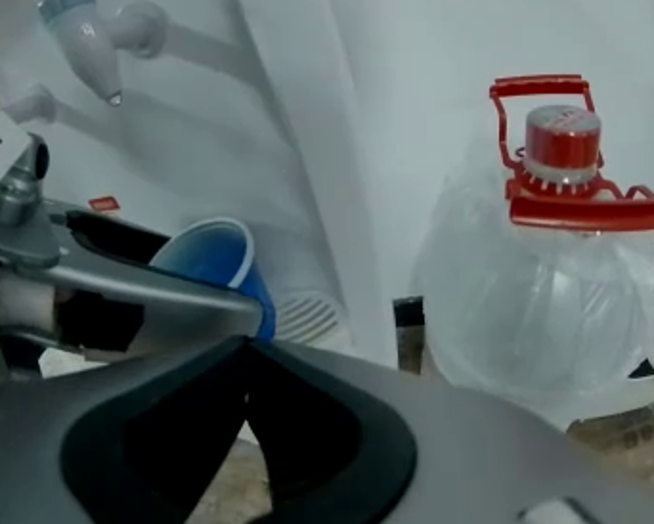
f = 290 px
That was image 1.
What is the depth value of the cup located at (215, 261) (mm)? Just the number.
177
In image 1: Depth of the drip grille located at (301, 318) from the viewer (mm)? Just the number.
214
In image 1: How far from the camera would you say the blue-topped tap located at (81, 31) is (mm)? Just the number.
58
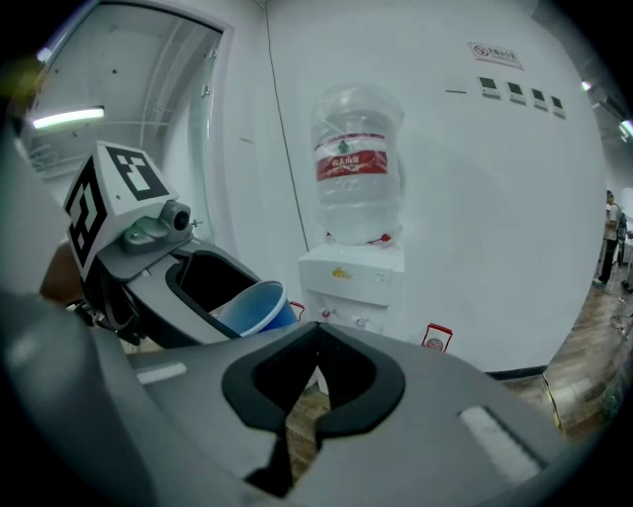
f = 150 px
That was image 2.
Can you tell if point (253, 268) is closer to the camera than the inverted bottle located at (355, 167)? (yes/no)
No.
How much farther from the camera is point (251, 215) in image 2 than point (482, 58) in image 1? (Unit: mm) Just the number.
480
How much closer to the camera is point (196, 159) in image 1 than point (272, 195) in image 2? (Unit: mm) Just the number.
620
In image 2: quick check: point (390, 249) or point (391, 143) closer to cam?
point (391, 143)
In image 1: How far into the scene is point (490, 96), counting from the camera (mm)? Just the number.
280
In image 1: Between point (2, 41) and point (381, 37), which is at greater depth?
point (381, 37)
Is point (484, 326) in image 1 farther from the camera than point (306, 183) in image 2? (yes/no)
No.
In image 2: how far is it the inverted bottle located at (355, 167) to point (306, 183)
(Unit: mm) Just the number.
376
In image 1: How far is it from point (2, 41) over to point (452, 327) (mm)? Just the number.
494
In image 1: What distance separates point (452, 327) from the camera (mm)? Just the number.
343
